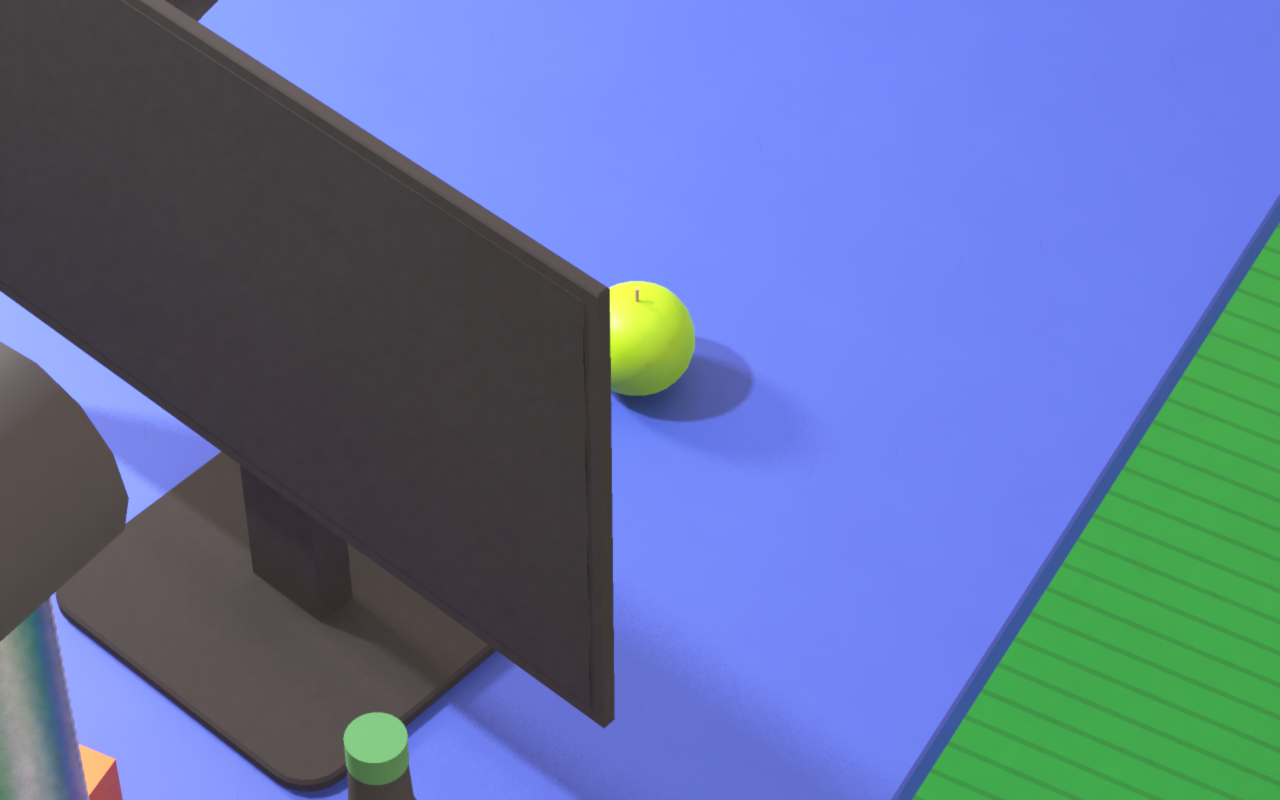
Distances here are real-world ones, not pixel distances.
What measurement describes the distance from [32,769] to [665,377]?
2.303 feet

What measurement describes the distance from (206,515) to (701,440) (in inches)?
11.57

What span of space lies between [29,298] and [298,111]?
383 millimetres

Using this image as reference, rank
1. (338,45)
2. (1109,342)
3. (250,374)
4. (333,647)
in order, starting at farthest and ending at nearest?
(338,45) → (1109,342) → (333,647) → (250,374)

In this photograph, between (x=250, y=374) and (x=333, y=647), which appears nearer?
(x=250, y=374)

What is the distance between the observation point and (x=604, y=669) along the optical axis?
1.811 metres

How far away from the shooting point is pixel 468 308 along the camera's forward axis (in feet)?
5.580

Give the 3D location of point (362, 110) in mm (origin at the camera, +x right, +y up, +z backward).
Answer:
(-179, 187, -2337)

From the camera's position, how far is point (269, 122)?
5.686 feet

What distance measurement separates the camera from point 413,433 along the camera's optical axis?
1.809 meters

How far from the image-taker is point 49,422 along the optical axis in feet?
4.649

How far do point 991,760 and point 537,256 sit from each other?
1.528 m

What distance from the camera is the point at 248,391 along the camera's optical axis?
1910 millimetres

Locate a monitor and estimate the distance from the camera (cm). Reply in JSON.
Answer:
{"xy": [316, 380], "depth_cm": 184.9}

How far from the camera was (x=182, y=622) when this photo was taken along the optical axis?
203.4cm

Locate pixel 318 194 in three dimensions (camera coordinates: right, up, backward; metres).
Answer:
(-0.154, 0.099, -1.739)

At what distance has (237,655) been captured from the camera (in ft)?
6.619

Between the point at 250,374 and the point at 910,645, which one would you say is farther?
the point at 910,645
